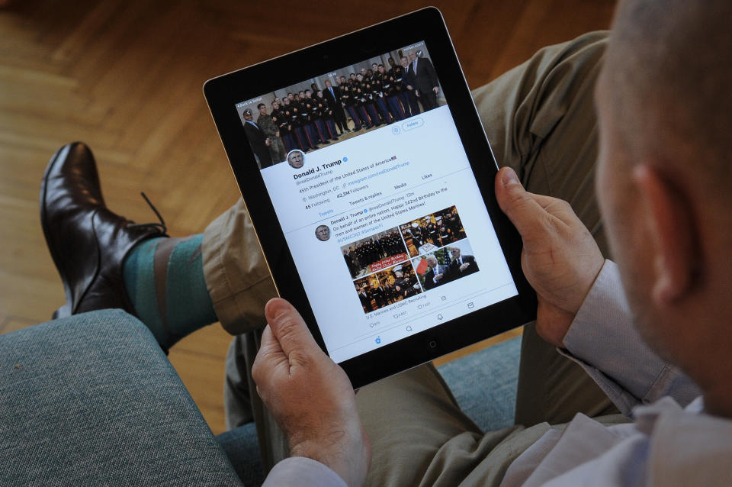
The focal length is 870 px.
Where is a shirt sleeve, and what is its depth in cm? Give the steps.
Position in the image: (621, 349)
Edge pixels: (585, 297), (683, 405)
Size in pixels = sqrt((683 - 585)^2 + (405 - 297)^2) = 146 px
Real size ≈ 10.8 cm
Depth = focal length * real size / size in pixels = 870 * 10.8 / 146 = 64.4 cm
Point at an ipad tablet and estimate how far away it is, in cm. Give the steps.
Position in the image: (374, 194)
Edge pixels: (307, 47), (444, 353)
Size in pixels = sqrt((444 - 307)^2 + (353 - 47)^2) = 335 px
Real size ≈ 25.4 cm
Depth = focal length * real size / size in pixels = 870 * 25.4 / 335 = 66.0 cm
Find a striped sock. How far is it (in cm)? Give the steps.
Position in the image: (168, 288)
Edge pixels: (156, 239), (181, 337)
Size in pixels = sqrt((181 - 156)^2 + (337 - 239)^2) = 101 px
Real size ≈ 9.9 cm
Depth = focal length * real size / size in pixels = 870 * 9.9 / 101 = 85.3 cm
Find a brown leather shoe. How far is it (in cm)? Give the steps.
Position in the image: (86, 233)
Edge pixels: (65, 146), (106, 307)
Size in pixels = sqrt((106 - 65)^2 + (307 - 146)^2) = 166 px
Real size ≈ 17.6 cm
Depth = focal length * real size / size in pixels = 870 * 17.6 / 166 = 92.2 cm
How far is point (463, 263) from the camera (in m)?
0.666
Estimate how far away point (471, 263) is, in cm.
66.7
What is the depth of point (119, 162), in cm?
112.5
